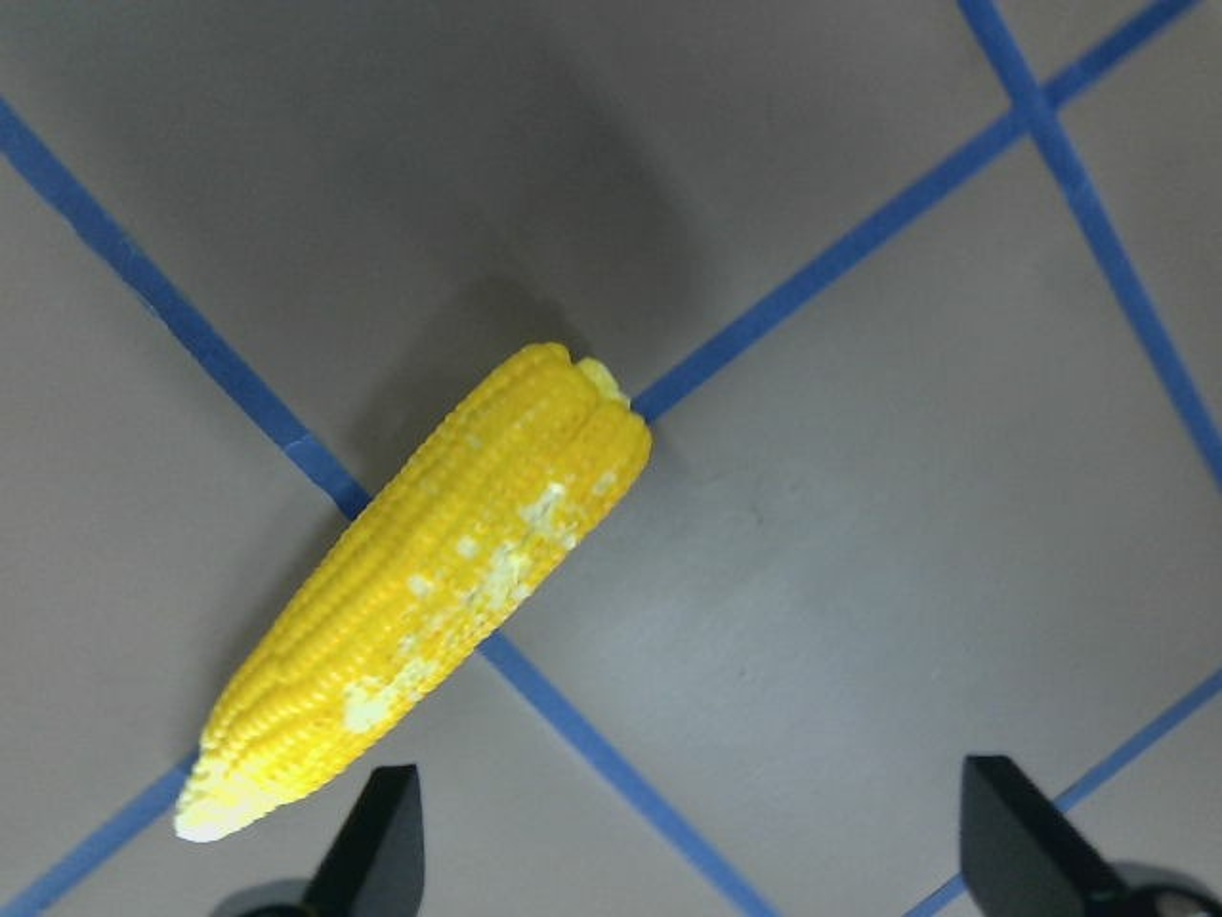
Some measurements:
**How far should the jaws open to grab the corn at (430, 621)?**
4.8 cm

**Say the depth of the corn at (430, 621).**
23.5 cm

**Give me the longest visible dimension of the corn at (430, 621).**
18.3 cm

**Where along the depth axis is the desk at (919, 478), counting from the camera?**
29.4 cm

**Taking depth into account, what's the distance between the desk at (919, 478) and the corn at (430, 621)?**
16.5 cm

